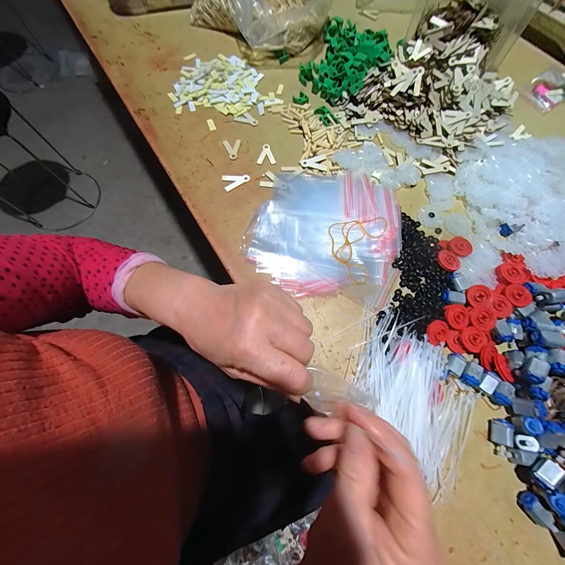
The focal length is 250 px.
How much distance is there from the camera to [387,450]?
0.149m

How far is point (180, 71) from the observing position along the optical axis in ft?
1.591

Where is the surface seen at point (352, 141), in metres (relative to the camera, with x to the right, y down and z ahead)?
(0.124, -0.249, 0.437)

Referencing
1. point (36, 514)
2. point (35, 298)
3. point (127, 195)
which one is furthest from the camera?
point (127, 195)

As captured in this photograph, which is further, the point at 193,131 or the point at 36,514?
the point at 193,131

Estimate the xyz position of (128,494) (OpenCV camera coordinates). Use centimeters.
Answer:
(-12.9, 17.6, 20.6)

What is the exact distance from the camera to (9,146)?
3.278 ft

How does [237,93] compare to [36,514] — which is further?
[237,93]

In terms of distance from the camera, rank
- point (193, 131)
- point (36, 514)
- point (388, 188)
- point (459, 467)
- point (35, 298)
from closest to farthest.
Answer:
1. point (36, 514)
2. point (35, 298)
3. point (459, 467)
4. point (388, 188)
5. point (193, 131)

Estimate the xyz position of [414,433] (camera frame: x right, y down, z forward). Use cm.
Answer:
(15.3, 17.5, 28.6)

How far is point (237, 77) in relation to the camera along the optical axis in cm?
47.7

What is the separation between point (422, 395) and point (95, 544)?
32.7cm

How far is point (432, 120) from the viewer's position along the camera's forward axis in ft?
1.447

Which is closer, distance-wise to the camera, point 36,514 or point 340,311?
point 36,514

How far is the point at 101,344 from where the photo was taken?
0.253 m

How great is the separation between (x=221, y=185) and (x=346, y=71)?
1.099 ft

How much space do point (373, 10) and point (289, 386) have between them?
0.826 m

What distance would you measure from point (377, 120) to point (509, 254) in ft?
1.001

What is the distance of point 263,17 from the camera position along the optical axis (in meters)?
0.462

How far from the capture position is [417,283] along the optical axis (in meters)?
0.353

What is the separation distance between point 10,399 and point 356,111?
0.572 meters

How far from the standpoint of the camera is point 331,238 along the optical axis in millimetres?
371

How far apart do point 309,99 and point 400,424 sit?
0.547 m
